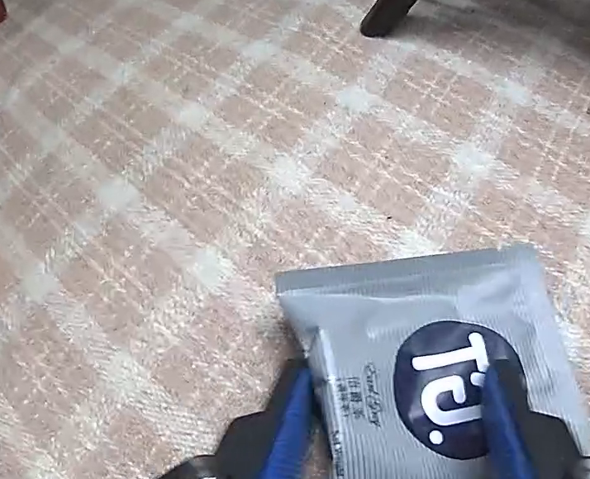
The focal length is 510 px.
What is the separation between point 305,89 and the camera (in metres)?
0.186

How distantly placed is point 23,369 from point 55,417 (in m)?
0.021

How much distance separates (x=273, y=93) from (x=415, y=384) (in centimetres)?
12.0

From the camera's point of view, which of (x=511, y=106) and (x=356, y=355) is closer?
(x=356, y=355)

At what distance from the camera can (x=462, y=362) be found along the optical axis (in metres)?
0.120

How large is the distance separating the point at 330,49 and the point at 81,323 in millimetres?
139

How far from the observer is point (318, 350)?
0.392 ft

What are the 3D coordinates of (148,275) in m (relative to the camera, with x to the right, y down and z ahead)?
(-0.046, 0.011, 0.153)

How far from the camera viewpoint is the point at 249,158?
0.172 m

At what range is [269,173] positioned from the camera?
0.168 metres

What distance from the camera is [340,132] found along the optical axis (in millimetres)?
173

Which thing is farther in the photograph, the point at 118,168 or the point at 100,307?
the point at 118,168

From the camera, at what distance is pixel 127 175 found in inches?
6.89

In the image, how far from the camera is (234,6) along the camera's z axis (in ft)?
0.727

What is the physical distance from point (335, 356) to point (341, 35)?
140 millimetres

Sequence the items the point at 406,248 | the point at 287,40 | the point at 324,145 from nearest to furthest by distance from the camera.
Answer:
1. the point at 406,248
2. the point at 324,145
3. the point at 287,40

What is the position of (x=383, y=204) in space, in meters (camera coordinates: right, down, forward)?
(0.027, -0.011, 0.156)

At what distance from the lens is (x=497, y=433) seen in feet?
0.311

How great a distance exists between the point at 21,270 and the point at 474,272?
5.84 inches

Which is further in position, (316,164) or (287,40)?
(287,40)

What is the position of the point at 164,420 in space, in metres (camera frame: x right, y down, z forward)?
(-0.037, 0.048, 0.130)

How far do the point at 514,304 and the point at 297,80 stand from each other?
11.6cm

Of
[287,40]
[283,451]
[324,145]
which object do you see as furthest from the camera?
[287,40]
